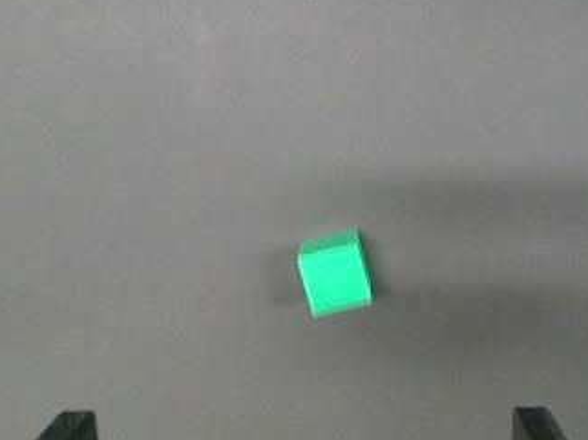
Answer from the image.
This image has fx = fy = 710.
The green cube is roughly 0.036 meters across.
By my estimate, the green cube is 0.397 meters from the camera.
